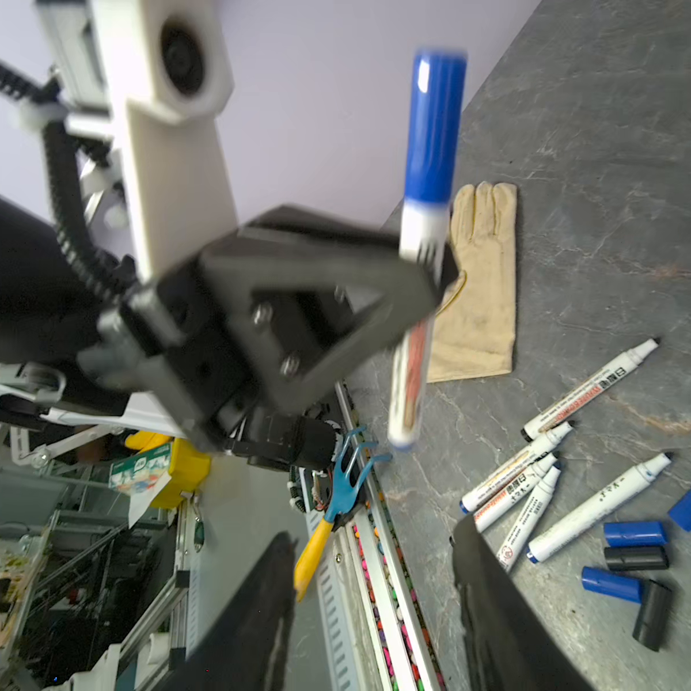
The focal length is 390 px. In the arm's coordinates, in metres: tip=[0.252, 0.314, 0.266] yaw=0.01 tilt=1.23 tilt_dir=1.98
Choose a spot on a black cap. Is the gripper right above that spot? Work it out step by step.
Black cap: at (648, 631)
Where the gripper would land: (676, 580)
Offset right in the image ≈ -0.020 m
Offset up in the image ≈ -0.025 m
Image right, in the arm's axes = (cos(yaw), sin(yaw)) = (cos(0.01), sin(0.01)) = (1.000, 0.010)
Image up, in the arm's axes = (-sin(yaw), cos(yaw)) = (-0.010, 1.000)
Move = offset right × image right + offset up × image up = -0.020 × (1.000, 0.010) + (-0.025) × (-0.010, 1.000) = (-0.020, -0.025) m
New position = tip + move = (0.252, 0.314) + (-0.020, -0.025) = (0.232, 0.289) m
Distance to move = √((-0.020)² + (-0.025)²) = 0.032 m
Lined up (within 0.02 m)? 0.032 ≥ 0.02, so no
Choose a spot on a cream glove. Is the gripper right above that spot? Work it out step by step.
Cream glove: at (475, 322)
Where the gripper would land: (676, 580)
Offset right in the image ≈ -0.102 m
Offset up in the image ≈ 0.231 m
Image right, in the arm's axes = (cos(yaw), sin(yaw)) = (cos(0.01), sin(0.01)) = (1.000, 0.010)
Image up, in the arm's axes = (-sin(yaw), cos(yaw)) = (-0.010, 1.000)
Move = offset right × image right + offset up × image up = -0.102 × (1.000, 0.010) + 0.231 × (-0.010, 1.000) = (-0.104, 0.230) m
New position = tip + move = (0.252, 0.314) + (-0.104, 0.230) = (0.148, 0.544) m
Distance to move = √((-0.104)² + 0.230²) = 0.252 m
Lined up (within 0.02 m)? 0.252 ≥ 0.02, so no
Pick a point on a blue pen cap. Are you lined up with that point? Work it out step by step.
Blue pen cap: at (437, 65)
Where the gripper would land: (676, 580)
Offset right in the image ≈ 0.056 m, after correcting for the viewing angle (in raw pixels, the point is left of the landing spot)
Offset up in the image ≈ 0.090 m
Image right, in the arm's axes = (cos(yaw), sin(yaw)) = (cos(0.01), sin(0.01)) = (1.000, 0.010)
Image up, in the arm's axes = (-sin(yaw), cos(yaw)) = (-0.010, 1.000)
Move = offset right × image right + offset up × image up = 0.056 × (1.000, 0.010) + 0.090 × (-0.010, 1.000) = (0.055, 0.091) m
New position = tip + move = (0.252, 0.314) + (0.055, 0.091) = (0.307, 0.405) m
Distance to move = √(0.055² + 0.091²) = 0.106 m
Lined up (within 0.02 m)? 0.106 ≥ 0.02, so no
